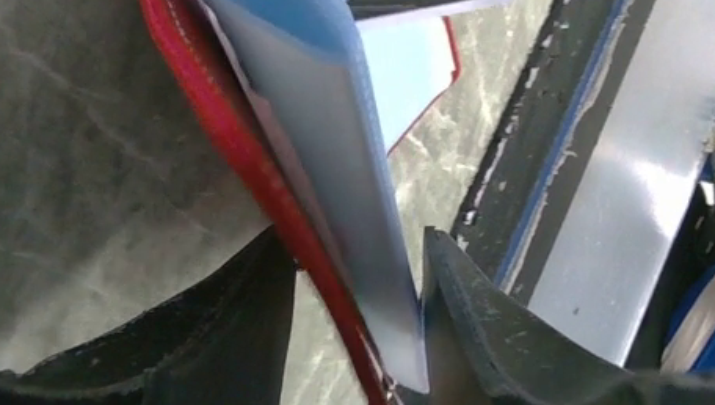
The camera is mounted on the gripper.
**Question:** Now find how far the spot at (293, 182) is from the spot at (88, 165). I need it in cm. No need to be exact.
**Answer:** 5 centimetres

**Question:** Now find how far the spot at (2, 29) is from the spot at (279, 328). I need it in cm. No need to be exact.
**Answer:** 7 centimetres

**Question:** Now find how far the spot at (157, 396) is from the spot at (693, 266). I need it in cm. No need to be exact.
**Answer:** 106 centimetres

**Question:** Less than 36 centimetres between the lens and the spot at (378, 54)?
**Answer:** yes

